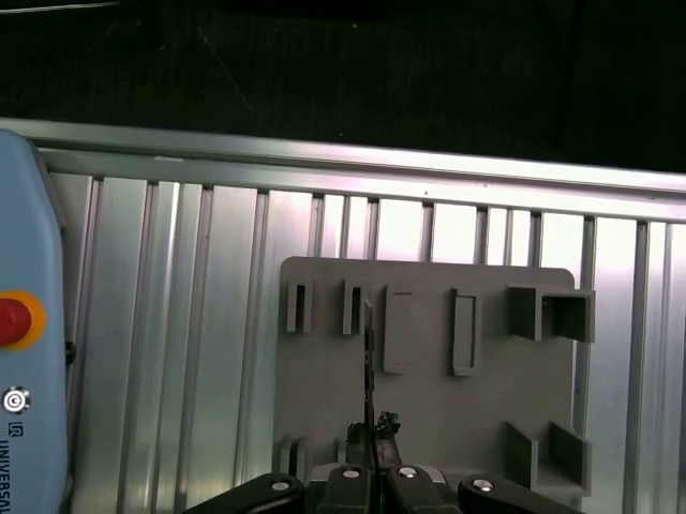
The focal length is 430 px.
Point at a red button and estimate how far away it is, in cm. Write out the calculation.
Position in the image: (15, 315)
Opposite edges: (16, 300), (16, 343)
Apparent size = 343 - 300 = 43 px
Actual size ≈ 2.5 cm
Depth = focal length × actual size / apparent size = 430 × 2.5 / 43 = 25.0 cm
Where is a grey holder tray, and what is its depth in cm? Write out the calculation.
Position in the image: (475, 348)
Opposite edges: (276, 370), (572, 383)
Apparent size = √((572 - 276)² + (383 - 370)²) = 296 px
Actual size ≈ 20.7 cm
Depth = focal length × actual size / apparent size = 430 × 20.7 / 296 = 30.1 cm
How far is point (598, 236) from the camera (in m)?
0.306
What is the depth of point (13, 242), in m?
0.263
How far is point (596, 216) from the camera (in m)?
0.308
